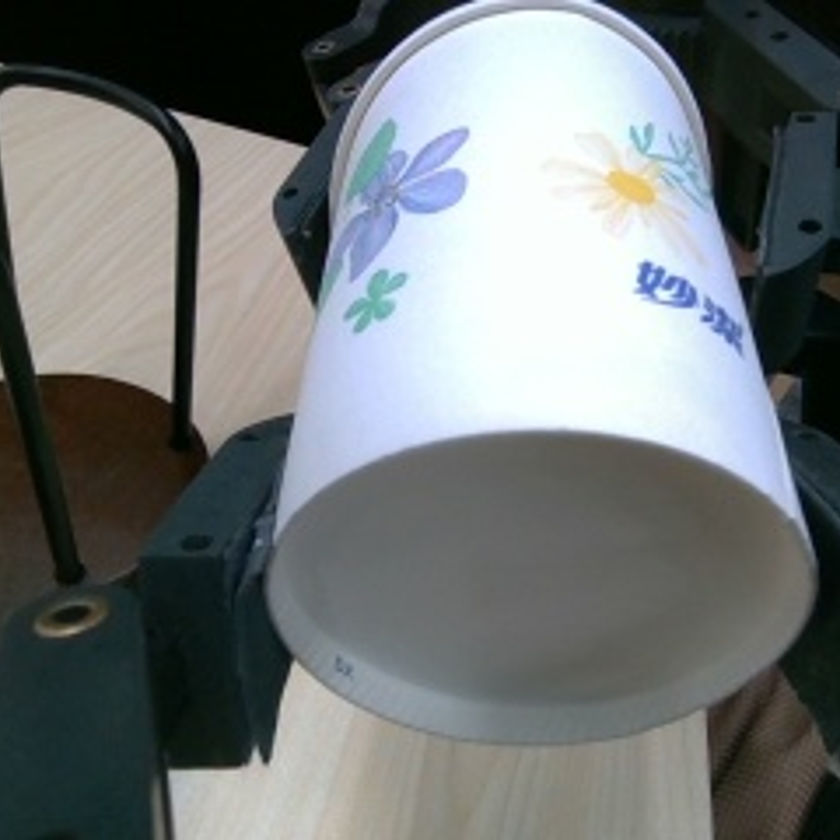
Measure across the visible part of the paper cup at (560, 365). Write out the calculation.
Actual size ≈ 4.4 cm
Edge pixels: (292, 435), (743, 319)
Size in the image = √((743 − 292)² + (435 − 319)²) = 466 px
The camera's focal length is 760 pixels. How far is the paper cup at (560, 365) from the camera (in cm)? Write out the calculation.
Depth = focal length × actual size ÷ size in the image = 760 × 4.4 ÷ 466 = 7.2 cm
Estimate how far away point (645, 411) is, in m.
0.06
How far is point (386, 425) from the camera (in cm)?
6.1
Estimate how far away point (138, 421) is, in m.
0.28
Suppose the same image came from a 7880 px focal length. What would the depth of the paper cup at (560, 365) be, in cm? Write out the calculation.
Depth = focal length × actual size ÷ size in the image = 7880 × 4.4 ÷ 466 = 74.4 cm
